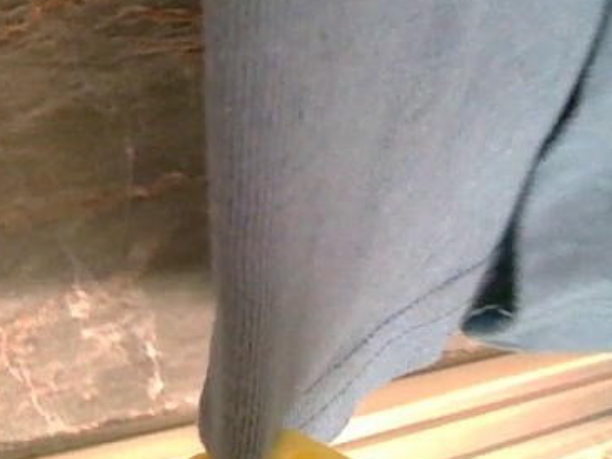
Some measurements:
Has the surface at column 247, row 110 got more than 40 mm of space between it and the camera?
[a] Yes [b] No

a

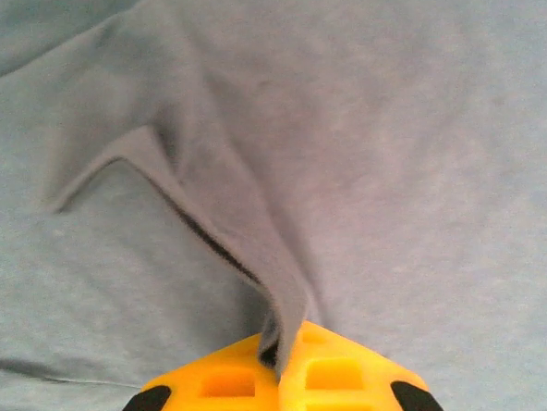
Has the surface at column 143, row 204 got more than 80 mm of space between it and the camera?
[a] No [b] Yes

b

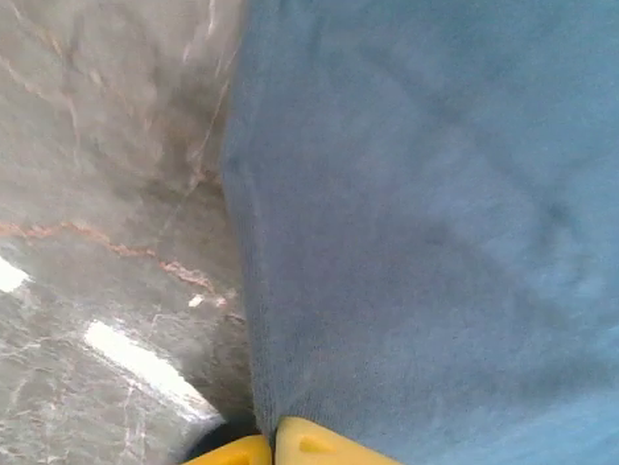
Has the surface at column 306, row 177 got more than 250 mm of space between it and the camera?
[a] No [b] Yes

a

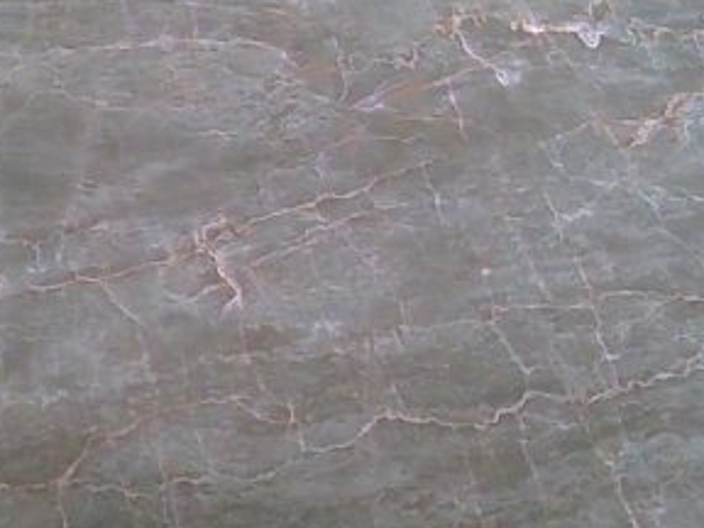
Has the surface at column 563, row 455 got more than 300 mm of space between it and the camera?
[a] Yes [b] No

b

